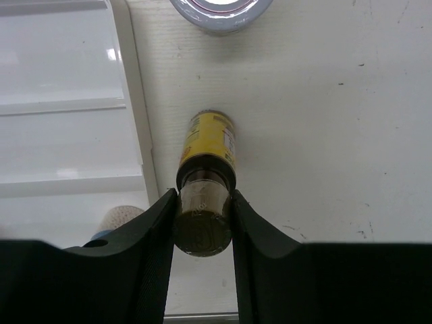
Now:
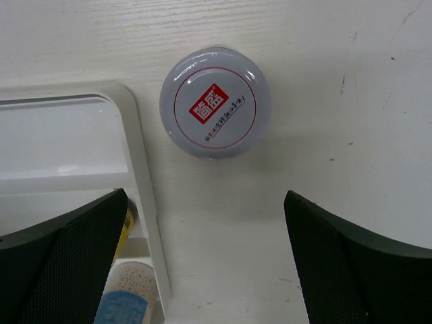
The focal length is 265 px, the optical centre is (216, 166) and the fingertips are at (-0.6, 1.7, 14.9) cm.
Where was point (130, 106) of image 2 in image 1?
[125, 19]
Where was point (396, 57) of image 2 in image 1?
out of view
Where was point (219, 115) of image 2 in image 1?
out of view
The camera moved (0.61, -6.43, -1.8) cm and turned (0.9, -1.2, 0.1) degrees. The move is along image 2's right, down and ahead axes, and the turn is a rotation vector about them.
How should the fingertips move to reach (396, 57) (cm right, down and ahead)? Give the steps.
Same point in image 1: out of view, so can't triangulate
Depth by eye: about 21.6 cm
Right of the camera: about 14.9 cm
Down from the camera: about -9.0 cm
Offset = (right, down, depth) - fingertips = (14.9, -9.0, 21.6) - (-0.6, 1.7, 14.9) = (15.5, -10.7, 6.7) cm
Between the fingers? no
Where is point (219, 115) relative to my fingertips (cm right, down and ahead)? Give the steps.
Same point in image 1: out of view, so can't triangulate
Depth by eye: about 14.4 cm
Right of the camera = (x - centre x) * depth / focal length = (219 - 216) * 14.4 / 265 = 0.2 cm
Down from the camera = (y - centre y) * depth / focal length = (115 - 166) * 14.4 / 265 = -2.8 cm
Offset = (right, down, depth) - fingertips = (0.2, -2.8, 14.4) - (-0.6, 1.7, 14.9) = (0.8, -4.5, -0.5) cm
Between the fingers? no
